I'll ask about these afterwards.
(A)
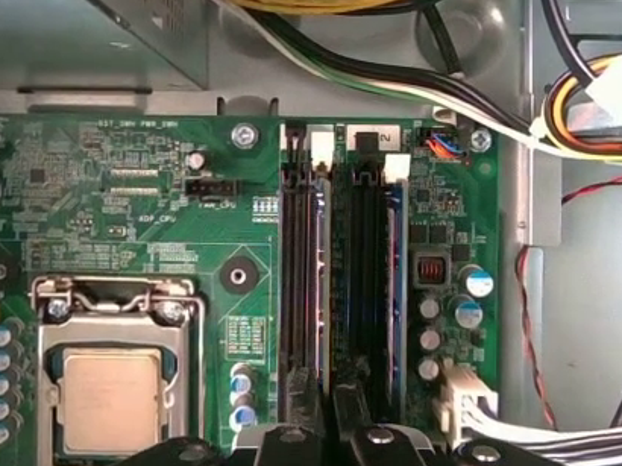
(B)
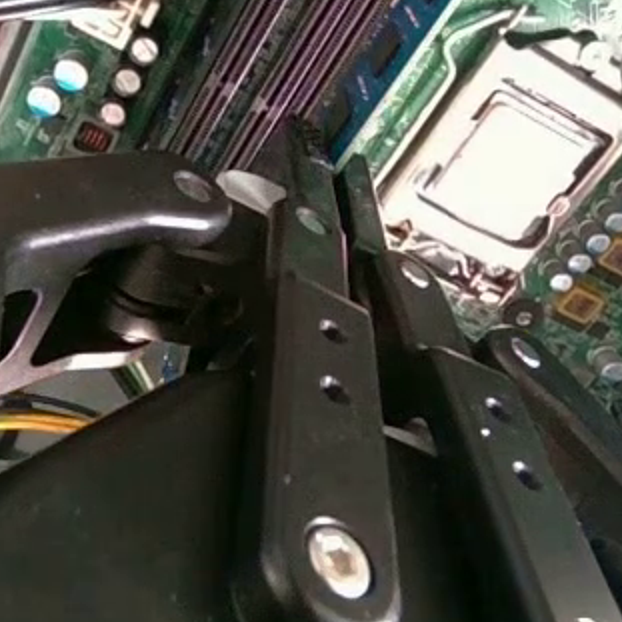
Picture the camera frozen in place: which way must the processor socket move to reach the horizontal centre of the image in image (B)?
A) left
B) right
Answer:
A
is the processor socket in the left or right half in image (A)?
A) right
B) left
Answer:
B
